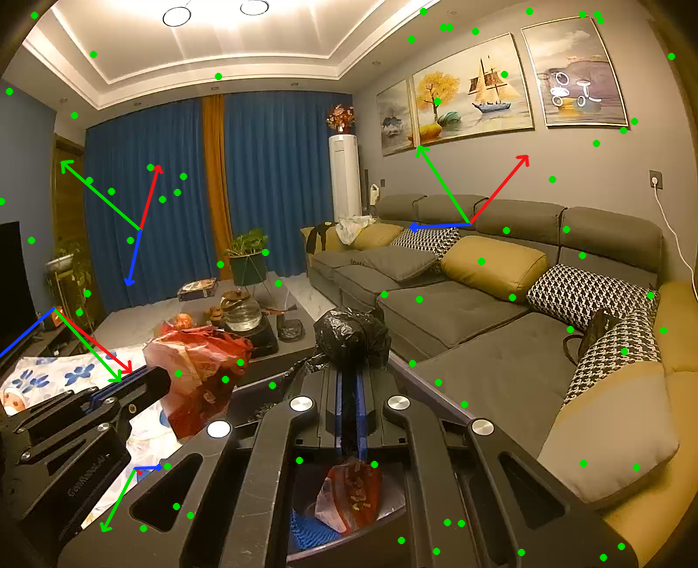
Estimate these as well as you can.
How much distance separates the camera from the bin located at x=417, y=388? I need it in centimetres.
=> 27.0
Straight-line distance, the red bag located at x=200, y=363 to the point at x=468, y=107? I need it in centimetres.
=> 231.8
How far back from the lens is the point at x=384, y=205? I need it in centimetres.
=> 273.7
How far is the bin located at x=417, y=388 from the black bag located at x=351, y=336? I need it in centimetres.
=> 20.5
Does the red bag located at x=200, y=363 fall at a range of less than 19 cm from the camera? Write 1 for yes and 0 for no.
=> 1
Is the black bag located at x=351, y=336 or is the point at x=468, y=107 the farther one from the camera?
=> point at x=468, y=107
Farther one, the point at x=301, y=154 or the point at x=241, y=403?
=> point at x=301, y=154
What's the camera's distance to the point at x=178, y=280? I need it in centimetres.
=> 283.6
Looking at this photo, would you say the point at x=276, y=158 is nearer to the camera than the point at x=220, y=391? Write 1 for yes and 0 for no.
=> 0
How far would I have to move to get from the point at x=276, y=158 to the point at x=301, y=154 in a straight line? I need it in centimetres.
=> 33.4
